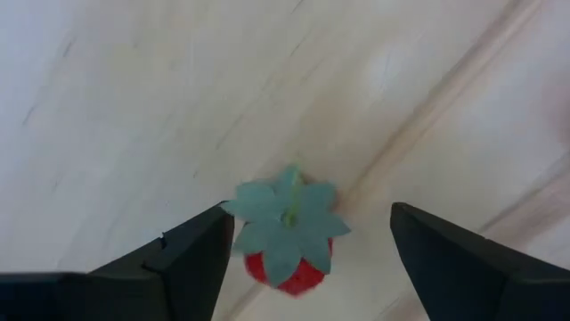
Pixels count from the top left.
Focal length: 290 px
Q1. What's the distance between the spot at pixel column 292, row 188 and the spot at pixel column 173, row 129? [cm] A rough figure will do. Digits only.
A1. 5

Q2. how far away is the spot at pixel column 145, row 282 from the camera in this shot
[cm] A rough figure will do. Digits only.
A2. 5

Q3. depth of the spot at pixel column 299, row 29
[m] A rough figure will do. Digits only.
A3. 0.09

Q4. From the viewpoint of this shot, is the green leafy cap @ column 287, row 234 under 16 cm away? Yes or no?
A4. yes

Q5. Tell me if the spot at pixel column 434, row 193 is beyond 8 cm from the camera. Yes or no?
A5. yes

